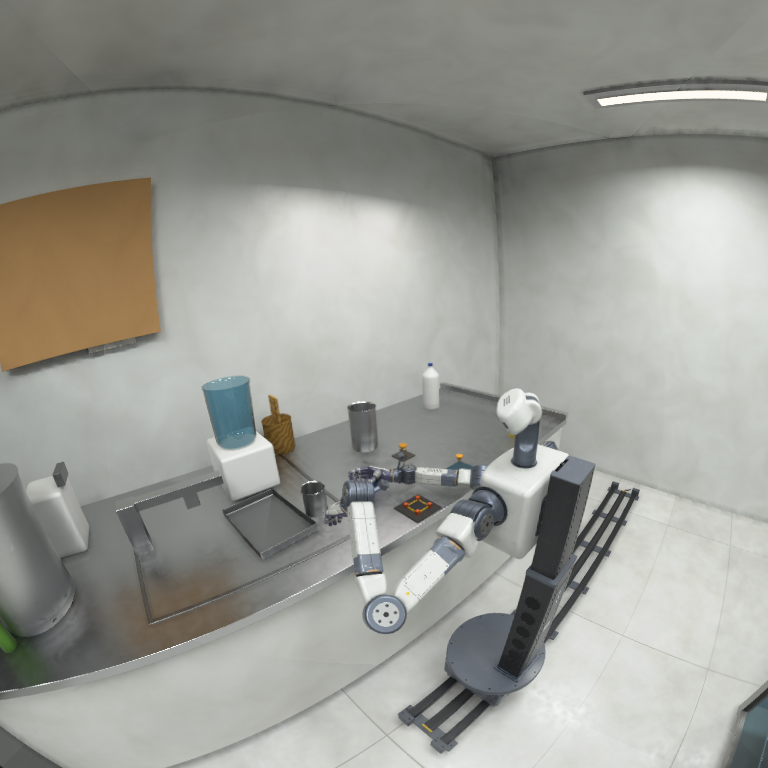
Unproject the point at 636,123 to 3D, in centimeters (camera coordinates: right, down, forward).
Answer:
(189.4, -195.4, 168.9)

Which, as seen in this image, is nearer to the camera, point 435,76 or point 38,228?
point 38,228

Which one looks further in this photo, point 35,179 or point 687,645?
point 687,645

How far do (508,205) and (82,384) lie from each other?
3.68 metres

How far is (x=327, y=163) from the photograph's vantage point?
1987mm

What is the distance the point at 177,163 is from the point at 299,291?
1.07m

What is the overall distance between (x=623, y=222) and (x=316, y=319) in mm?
2570

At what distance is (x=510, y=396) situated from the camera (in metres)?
0.96

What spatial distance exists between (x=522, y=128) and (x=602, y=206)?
933 millimetres

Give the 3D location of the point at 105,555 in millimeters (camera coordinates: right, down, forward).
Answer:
(-1132, 697, 1021)

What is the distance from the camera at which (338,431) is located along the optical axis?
2195 mm

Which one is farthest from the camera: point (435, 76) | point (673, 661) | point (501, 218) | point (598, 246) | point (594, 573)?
point (501, 218)

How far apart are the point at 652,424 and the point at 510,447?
174.9 cm

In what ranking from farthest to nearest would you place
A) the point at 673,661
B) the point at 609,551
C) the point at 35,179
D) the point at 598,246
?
the point at 598,246 → the point at 609,551 → the point at 673,661 → the point at 35,179

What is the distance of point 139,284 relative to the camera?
1.41 metres

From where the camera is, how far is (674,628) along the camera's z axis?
120.4 centimetres

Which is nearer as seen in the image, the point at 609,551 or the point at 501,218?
the point at 609,551

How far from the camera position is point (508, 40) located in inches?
43.53

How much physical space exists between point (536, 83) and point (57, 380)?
314.8 cm

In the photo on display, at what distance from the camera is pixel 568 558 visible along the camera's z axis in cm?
93.8

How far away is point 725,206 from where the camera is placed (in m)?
1.54

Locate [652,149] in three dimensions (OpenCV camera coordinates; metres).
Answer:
(2.150, -1.877, 1.841)

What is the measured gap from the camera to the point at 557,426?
203.4 centimetres
